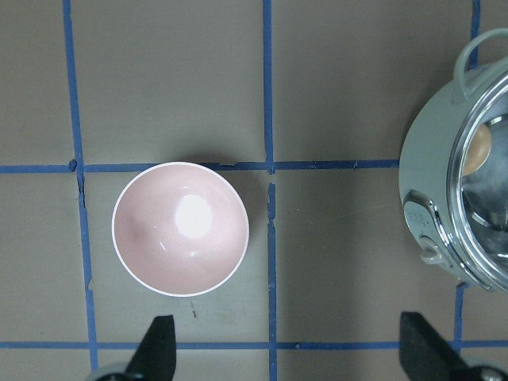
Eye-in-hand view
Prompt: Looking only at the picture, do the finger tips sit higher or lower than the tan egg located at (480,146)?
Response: lower

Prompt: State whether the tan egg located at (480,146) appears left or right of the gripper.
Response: right

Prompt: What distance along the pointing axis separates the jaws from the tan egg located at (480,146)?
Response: 22.4 cm

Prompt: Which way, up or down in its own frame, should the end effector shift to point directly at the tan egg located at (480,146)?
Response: up

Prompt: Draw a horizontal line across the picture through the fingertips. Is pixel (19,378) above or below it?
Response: below

